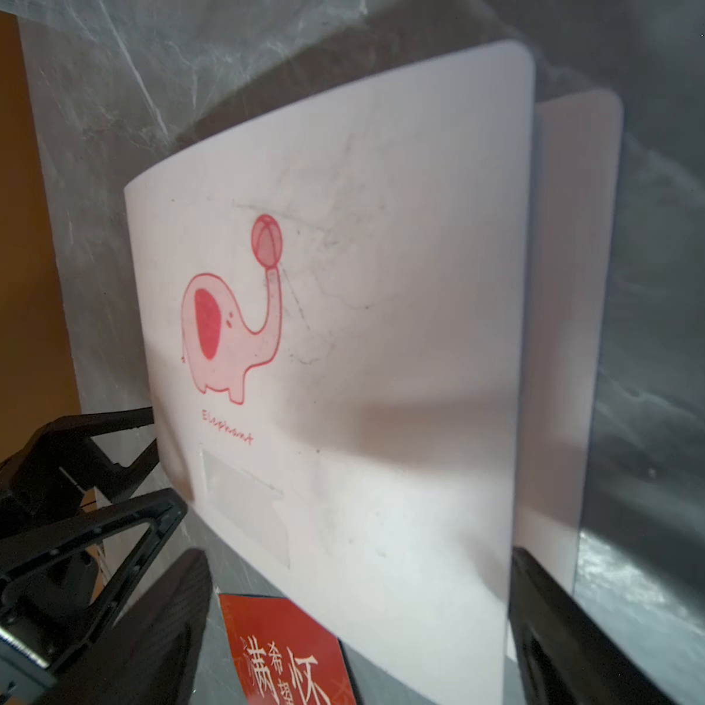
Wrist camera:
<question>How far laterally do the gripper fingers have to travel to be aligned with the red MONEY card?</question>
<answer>38 millimeters to the left, approximately.</answer>
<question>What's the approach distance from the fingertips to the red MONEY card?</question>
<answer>64 millimeters forward.</answer>
